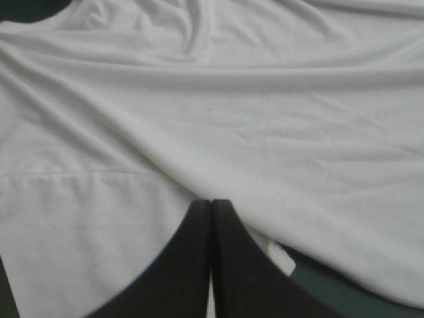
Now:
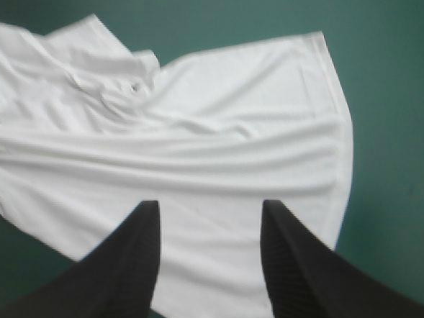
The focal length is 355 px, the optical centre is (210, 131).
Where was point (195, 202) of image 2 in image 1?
[331, 53]
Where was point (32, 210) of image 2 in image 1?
[152, 20]
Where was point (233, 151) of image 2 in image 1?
[390, 19]
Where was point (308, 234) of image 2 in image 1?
on the gripper
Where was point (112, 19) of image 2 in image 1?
out of view
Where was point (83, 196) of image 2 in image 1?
[205, 20]
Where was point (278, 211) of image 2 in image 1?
on the gripper
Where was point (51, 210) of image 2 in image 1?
[170, 24]
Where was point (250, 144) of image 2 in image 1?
[414, 15]
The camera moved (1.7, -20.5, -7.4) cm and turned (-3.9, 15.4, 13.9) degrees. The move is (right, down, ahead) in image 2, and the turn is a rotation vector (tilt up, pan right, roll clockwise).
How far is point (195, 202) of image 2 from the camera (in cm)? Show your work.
Same point in image 1: (331, 53)
Lens distortion: small
Without the rotation = (331, 53) rotated by (3.9, -15.4, -13.9) degrees = (209, 17)
Shift in y = 17 - 202 = -185 px
Pixels from centre = 17 - 131 = -114 px
Depth = (focal length * move down - pixels from centre * move ahead) / shift = (355 * (-20.5) - (-114) * (-7.4)) / (-185) = (-7277.5 - 843.6) / (-185) = -8121.1 / (-185) = 43.9 cm
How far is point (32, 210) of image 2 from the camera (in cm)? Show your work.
Same point in image 1: (152, 20)
Lens distortion: small
Without the rotation = (152, 20) rotated by (3.9, -15.4, -13.9) degrees = (12, 12)
Shift in y = 12 - 210 = -198 px
Pixels from centre = 12 - 131 = -119 px
Depth = (focal length * move down - pixels from centre * move ahead) / shift = (355 * (-20.5) - (-119) * (-7.4)) / (-198) = (-7277.5 - 880.6) / (-198) = -8158.1 / (-198) = 41.2 cm
